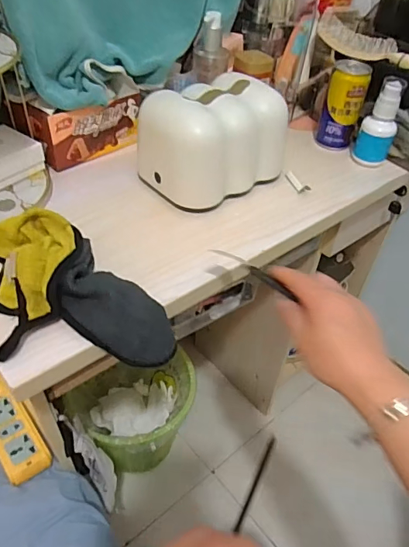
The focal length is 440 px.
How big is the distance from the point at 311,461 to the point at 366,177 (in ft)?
2.356

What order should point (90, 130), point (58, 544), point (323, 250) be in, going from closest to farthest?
point (58, 544), point (90, 130), point (323, 250)

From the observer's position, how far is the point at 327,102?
0.673 m

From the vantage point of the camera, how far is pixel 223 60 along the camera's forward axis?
0.681m

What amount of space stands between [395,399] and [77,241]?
1.091ft

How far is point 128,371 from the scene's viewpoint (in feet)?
3.434

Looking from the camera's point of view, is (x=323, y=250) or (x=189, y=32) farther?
(x=323, y=250)

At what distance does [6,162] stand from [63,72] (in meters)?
0.142

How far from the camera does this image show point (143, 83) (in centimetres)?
67.3

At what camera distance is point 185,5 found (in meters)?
0.654

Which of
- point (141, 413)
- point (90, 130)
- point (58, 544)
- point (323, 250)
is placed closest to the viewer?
point (58, 544)

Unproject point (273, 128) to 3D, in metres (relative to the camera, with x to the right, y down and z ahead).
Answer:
(0.087, -0.182, 0.564)

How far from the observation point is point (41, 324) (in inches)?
16.36

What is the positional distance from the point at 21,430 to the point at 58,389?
159 millimetres

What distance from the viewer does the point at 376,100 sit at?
0.636 metres

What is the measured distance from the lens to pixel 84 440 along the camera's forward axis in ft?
2.032

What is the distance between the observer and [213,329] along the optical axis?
120.3 centimetres

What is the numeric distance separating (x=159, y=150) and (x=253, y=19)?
36.5 centimetres

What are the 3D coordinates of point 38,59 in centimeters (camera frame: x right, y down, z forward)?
(-19.7, -25.3, 54.2)

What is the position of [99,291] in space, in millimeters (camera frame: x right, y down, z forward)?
(-99, 17, 414)

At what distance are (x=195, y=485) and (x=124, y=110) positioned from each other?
33.52 inches

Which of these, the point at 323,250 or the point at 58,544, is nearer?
the point at 58,544

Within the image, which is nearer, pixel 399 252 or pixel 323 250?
pixel 323 250
